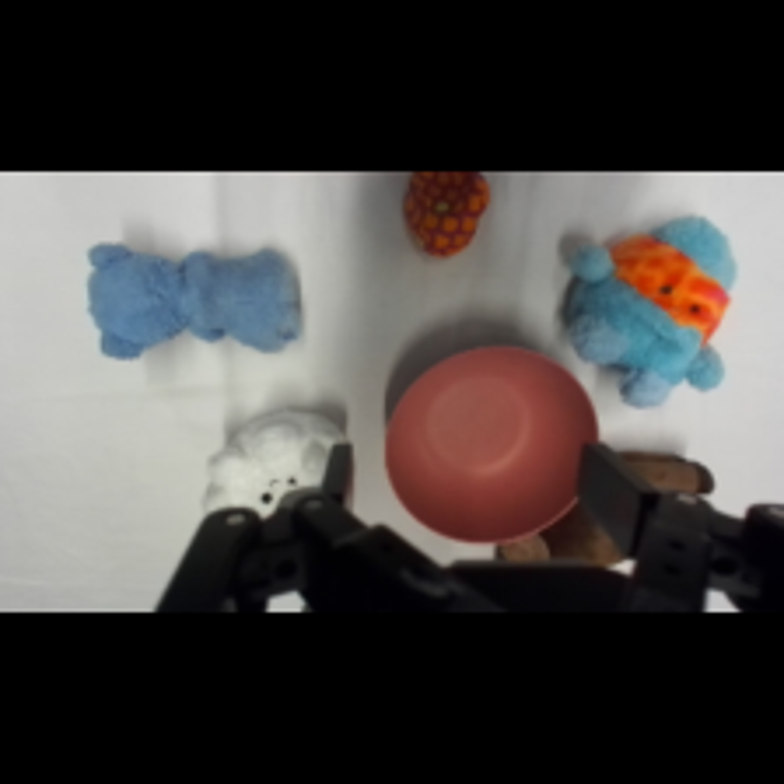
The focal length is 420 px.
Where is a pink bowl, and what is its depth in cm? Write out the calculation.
Location: (484, 446)
Edge pixels: (458, 536), (520, 350)
Size in the image = sqrt((520 - 458)^2 + (536 - 350)^2) = 196 px
True size ≈ 17.6 cm
Distance = focal length * true size / size in the image = 420 * 17.6 / 196 = 37.7 cm
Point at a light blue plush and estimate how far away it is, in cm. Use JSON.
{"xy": [138, 299], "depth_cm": 30.7}
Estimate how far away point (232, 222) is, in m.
0.35
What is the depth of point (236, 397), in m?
0.40
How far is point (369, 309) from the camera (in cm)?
37.6
